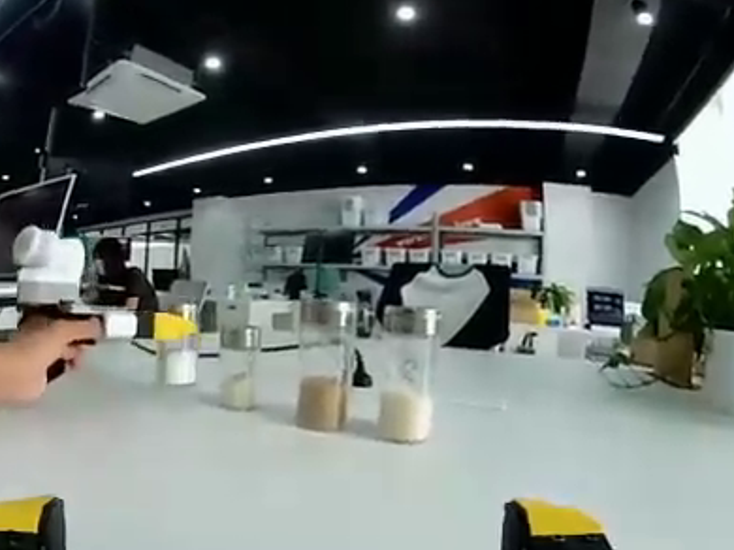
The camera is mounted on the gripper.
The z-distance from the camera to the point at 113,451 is 9.3 inches.
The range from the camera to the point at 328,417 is 13.8 inches.
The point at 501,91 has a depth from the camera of 133.0 inches.
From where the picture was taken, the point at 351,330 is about 14.4 inches away.
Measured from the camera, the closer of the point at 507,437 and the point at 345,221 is the point at 507,437.
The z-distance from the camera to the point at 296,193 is 227.7 inches.
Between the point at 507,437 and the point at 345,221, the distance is 205.7 inches.
